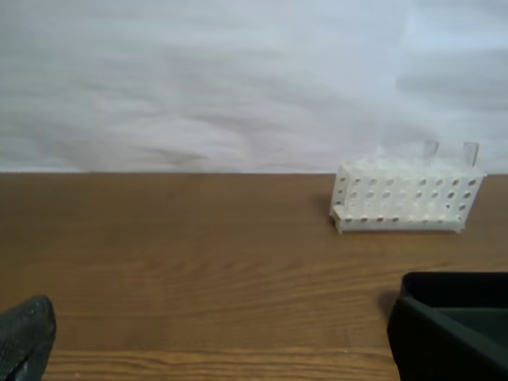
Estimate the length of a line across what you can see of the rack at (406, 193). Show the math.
Real size ~ 18.5 cm
Edges: (334, 186), (478, 186)
Apparent size = 478 - 334 = 144 px
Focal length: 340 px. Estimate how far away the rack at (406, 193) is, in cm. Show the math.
Depth = focal length * real size / apparent size = 340 * 18.5 / 144 = 43.7 cm
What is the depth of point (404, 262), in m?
0.421
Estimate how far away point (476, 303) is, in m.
0.352
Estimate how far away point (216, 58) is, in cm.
55.3
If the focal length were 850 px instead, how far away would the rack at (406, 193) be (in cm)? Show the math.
Depth = focal length * real size / apparent size = 850 * 18.5 / 144 = 109.2 cm
